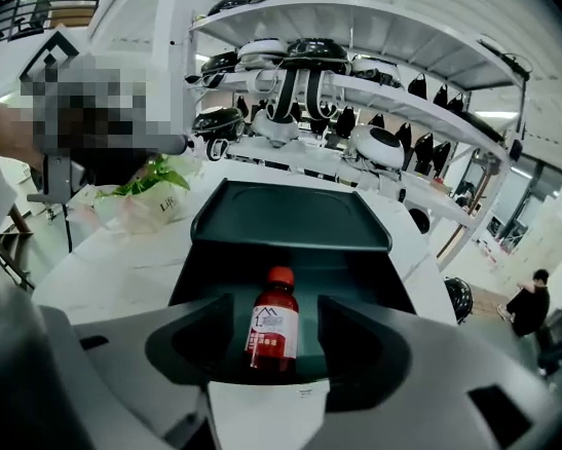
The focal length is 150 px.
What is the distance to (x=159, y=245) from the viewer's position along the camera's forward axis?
22.1 cm

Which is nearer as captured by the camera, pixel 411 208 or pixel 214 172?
pixel 214 172

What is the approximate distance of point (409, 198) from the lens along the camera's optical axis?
0.664m

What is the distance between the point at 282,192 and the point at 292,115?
1.090m

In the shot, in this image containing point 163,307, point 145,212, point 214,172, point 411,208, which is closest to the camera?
point 163,307

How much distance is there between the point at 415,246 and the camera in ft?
0.978

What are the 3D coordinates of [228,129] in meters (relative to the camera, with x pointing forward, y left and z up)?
(0.957, 0.365, 0.669)

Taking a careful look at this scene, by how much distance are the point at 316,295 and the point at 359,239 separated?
0.291ft

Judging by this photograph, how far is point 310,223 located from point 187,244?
7.87 inches

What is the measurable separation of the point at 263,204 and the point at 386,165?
0.756 m

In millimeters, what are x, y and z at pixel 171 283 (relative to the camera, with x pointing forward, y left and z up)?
(177, 148, -80)

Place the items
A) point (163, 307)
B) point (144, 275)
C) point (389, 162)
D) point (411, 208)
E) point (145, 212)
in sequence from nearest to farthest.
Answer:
point (163, 307) → point (144, 275) → point (145, 212) → point (389, 162) → point (411, 208)

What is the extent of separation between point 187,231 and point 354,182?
74.8 centimetres

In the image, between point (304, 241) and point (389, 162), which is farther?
point (389, 162)

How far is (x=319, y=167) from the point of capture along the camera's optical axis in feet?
2.549

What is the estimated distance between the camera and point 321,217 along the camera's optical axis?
217 mm

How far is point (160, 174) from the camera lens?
21.4 cm

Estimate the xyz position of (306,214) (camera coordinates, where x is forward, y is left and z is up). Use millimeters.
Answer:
(220, -37, 15)

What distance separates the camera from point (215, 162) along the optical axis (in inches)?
21.76

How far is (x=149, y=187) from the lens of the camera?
0.206 meters

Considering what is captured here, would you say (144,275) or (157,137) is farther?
(144,275)

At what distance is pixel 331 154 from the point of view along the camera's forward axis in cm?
97.7

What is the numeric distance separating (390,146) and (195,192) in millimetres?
873
